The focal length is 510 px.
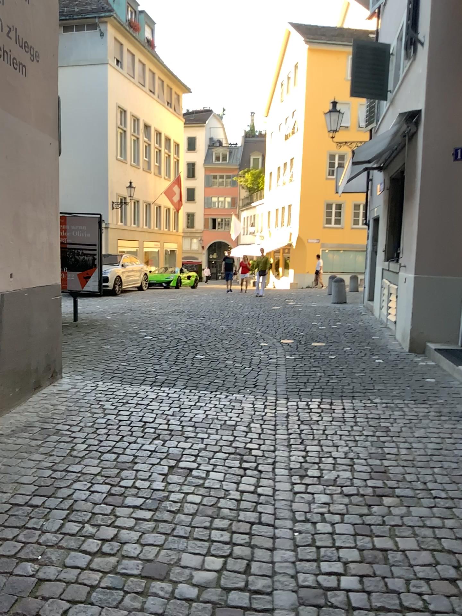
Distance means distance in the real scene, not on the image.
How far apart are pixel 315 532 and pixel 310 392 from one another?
239cm

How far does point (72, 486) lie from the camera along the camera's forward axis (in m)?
2.73

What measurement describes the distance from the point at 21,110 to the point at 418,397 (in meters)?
4.07

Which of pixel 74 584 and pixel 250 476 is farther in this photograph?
pixel 250 476

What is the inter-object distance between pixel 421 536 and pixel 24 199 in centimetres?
347

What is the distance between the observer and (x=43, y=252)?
4.23 m

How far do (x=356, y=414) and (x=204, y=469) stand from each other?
1595 millimetres

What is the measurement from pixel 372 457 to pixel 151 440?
1.46 meters

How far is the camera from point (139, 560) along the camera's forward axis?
213 cm

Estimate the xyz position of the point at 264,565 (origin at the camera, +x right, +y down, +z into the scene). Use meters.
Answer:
(0.15, 1.12, 2.16)

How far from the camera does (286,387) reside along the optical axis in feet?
16.2

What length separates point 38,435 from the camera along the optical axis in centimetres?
341

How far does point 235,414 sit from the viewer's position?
4.14m

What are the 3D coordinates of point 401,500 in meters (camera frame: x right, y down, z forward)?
(0.91, 1.06, 2.72)

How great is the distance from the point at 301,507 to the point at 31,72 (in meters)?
3.70

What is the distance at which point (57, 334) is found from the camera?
476 centimetres

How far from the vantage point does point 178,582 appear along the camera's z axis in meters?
2.02

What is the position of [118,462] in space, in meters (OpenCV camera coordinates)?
(-0.67, 0.96, 3.06)

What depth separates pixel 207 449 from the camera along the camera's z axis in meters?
3.36
